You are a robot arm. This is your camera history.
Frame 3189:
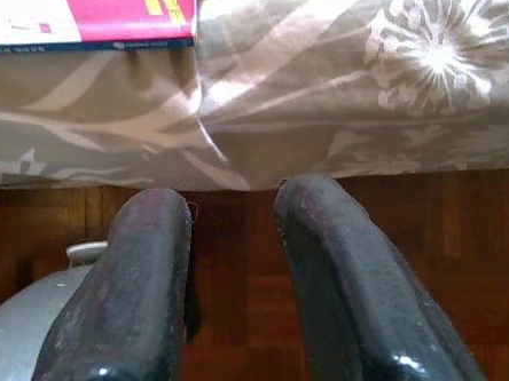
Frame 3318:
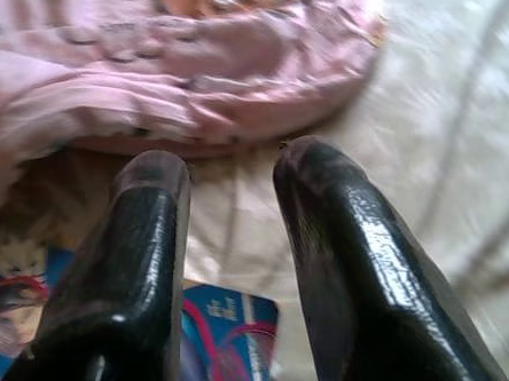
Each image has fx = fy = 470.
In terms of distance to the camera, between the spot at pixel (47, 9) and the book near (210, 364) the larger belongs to the spot at pixel (47, 9).
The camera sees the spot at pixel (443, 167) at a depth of 420 mm.
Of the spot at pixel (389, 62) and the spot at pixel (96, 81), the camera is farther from the spot at pixel (389, 62).
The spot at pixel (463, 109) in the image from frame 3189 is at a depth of 251 mm.
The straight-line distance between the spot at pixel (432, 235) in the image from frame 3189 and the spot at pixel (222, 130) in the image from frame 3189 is 547 mm.
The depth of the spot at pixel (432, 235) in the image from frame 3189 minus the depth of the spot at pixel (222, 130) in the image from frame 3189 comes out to 455 mm.
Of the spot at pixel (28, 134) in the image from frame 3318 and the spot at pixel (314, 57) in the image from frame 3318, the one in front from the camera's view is the spot at pixel (28, 134) in the image from frame 3318.
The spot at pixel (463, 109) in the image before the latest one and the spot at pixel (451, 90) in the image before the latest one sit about 17 mm from each other.
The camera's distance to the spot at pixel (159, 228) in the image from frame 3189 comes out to 73 mm.
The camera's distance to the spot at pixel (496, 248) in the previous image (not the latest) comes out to 720 mm.
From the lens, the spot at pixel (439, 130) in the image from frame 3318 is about 447 mm away.
